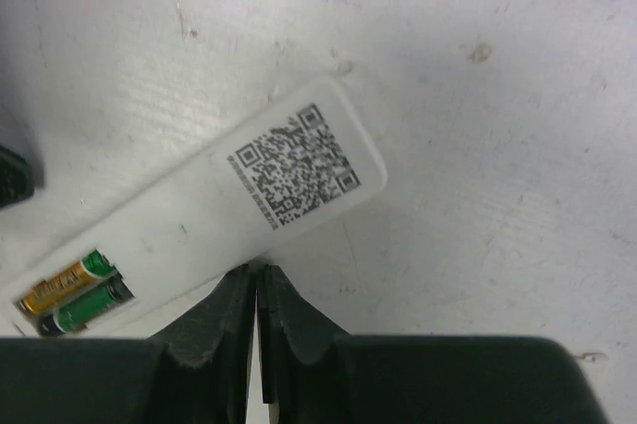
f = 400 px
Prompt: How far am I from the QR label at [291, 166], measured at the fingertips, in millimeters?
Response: 43 mm

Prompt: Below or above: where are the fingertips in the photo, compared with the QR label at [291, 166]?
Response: below

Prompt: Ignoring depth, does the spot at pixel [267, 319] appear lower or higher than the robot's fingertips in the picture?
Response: lower

